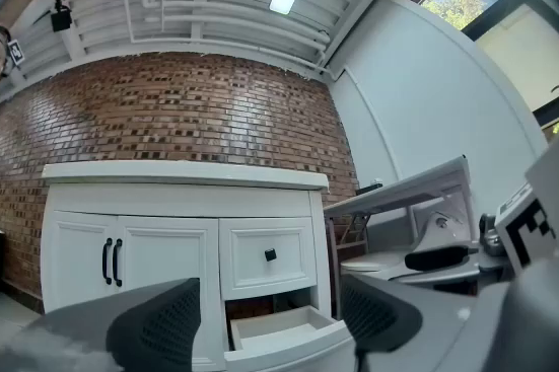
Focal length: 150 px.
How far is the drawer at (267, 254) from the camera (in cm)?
43.0
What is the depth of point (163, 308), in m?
0.05
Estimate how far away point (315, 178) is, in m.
0.49
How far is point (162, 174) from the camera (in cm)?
35.2
